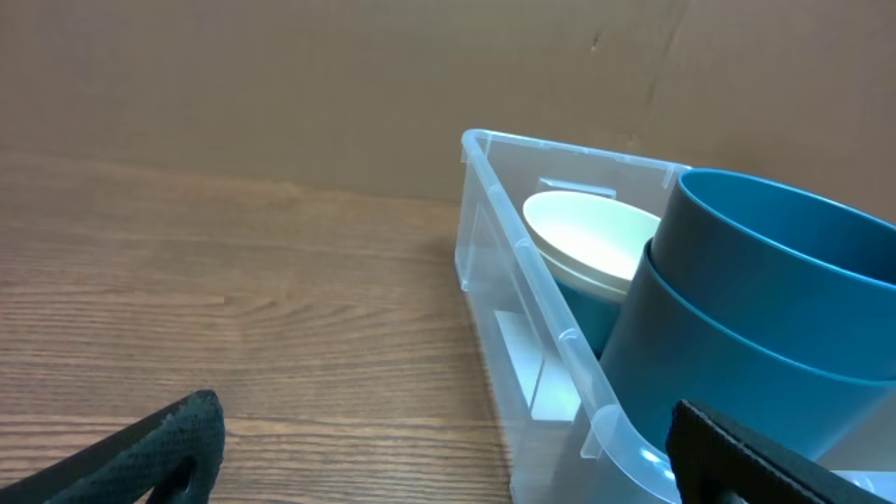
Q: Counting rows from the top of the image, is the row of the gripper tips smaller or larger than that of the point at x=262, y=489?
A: The row number is smaller for the gripper tips.
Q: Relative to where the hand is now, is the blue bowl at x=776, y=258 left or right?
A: Should be right.
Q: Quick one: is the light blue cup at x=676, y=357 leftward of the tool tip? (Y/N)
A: N
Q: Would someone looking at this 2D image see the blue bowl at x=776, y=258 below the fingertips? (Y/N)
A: N.
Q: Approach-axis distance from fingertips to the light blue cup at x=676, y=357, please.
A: 60 mm.
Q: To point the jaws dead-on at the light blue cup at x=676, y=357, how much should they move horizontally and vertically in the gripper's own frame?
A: Go 82 mm right and 33 mm down.
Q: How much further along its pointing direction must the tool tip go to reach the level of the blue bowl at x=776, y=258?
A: Around 48 mm forward.
